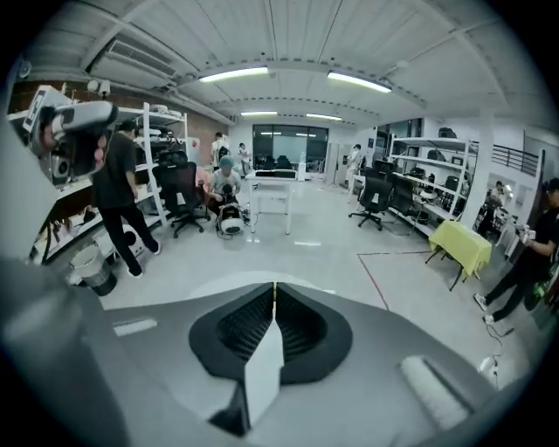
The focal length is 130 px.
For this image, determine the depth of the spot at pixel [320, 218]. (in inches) 94.4 inches
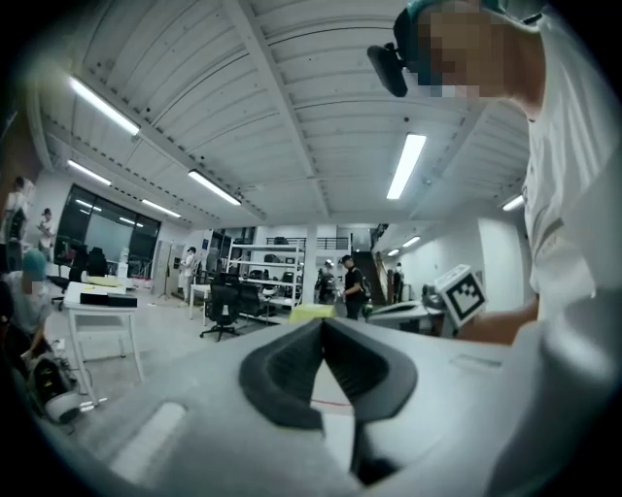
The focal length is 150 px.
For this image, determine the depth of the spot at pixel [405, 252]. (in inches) 203.8 inches
